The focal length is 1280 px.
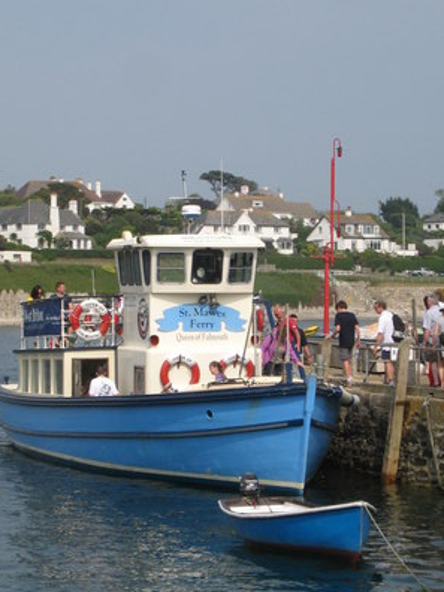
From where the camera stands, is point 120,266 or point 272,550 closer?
point 272,550

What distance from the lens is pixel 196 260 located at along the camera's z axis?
94.0 feet

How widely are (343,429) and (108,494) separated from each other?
19.5 ft

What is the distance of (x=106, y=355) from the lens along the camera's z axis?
101 feet

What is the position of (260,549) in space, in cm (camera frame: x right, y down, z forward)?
(66, 431, 2179)

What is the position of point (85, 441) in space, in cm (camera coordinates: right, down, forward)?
(-312, 335, 2947)

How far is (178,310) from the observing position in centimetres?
2857

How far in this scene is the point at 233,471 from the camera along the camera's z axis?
2558cm

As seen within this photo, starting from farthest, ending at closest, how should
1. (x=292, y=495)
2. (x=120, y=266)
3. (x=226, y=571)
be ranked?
(x=120, y=266) → (x=292, y=495) → (x=226, y=571)

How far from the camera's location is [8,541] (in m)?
23.2

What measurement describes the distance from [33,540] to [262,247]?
9298 millimetres

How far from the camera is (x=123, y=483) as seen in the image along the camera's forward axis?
92.6 feet

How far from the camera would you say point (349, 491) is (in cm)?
2737

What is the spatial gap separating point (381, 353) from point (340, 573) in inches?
419

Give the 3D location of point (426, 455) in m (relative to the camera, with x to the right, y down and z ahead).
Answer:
(4.23, 3.29, 26.47)

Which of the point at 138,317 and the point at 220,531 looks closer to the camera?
the point at 220,531

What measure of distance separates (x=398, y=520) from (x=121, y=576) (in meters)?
6.07

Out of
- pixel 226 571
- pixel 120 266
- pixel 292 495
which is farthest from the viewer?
pixel 120 266

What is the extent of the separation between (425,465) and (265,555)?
607 cm

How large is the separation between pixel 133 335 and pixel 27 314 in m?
5.34

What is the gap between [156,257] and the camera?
28515 mm

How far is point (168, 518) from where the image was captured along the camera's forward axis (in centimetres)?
2456

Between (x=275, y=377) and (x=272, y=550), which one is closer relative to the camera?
(x=272, y=550)
